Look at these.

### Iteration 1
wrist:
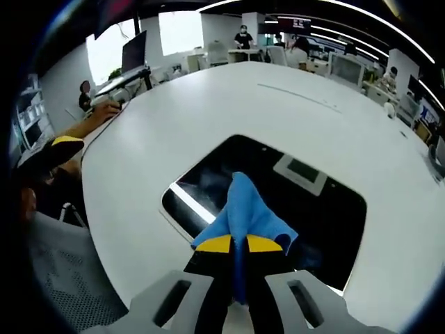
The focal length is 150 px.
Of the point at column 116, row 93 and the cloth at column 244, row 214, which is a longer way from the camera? The point at column 116, row 93
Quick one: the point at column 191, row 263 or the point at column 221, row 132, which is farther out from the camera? The point at column 221, row 132
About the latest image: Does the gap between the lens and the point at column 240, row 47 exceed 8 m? Nope
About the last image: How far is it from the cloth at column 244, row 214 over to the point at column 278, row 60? About 2.063 m

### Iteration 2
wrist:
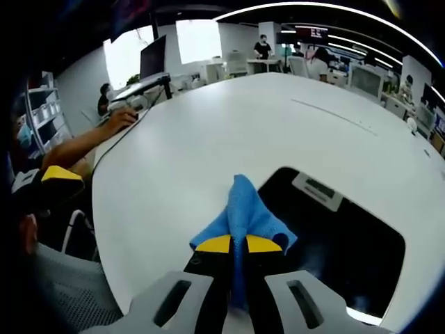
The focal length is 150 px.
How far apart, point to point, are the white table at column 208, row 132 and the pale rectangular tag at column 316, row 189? About 0.218 m
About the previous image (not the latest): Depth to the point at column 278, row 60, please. About 1.438 m
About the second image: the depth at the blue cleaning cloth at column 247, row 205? About 0.119 m
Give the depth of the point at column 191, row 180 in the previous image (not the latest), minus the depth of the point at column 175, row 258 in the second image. 0.056 m
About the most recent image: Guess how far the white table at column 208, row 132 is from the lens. About 0.283 m
